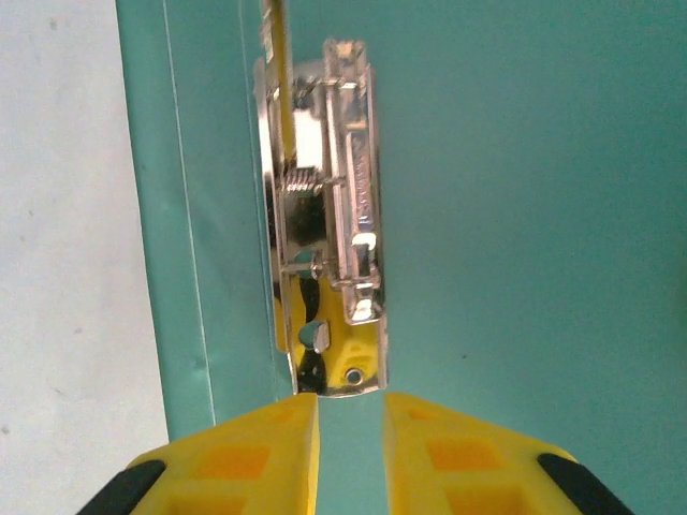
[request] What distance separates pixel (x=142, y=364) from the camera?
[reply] roughly 4.9 in
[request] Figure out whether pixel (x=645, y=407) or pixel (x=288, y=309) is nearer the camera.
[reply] pixel (x=288, y=309)
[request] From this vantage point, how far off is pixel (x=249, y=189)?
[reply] roughly 4.7 in
